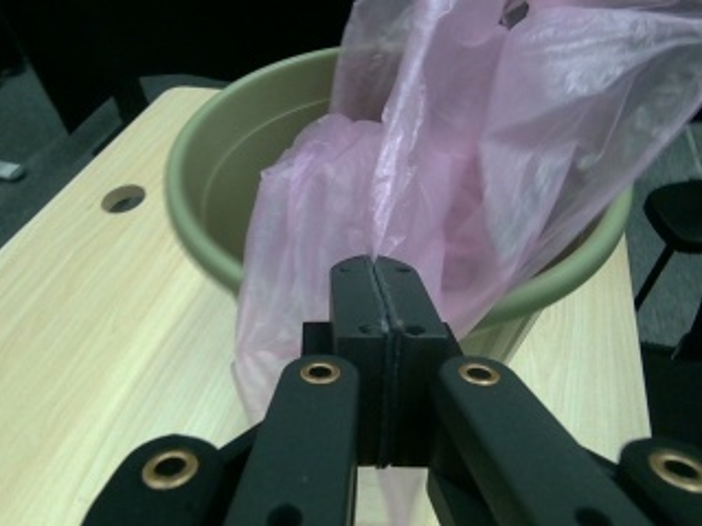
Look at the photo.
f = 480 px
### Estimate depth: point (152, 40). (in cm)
Its depth is about 169.1cm.

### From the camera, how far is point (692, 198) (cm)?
Depth: 49.8cm.

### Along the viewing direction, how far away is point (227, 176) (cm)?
Approximately 27.7cm.

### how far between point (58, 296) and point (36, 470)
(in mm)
Estimated: 164mm.

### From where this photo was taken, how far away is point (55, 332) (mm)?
It's about 400mm away.

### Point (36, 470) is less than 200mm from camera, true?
no

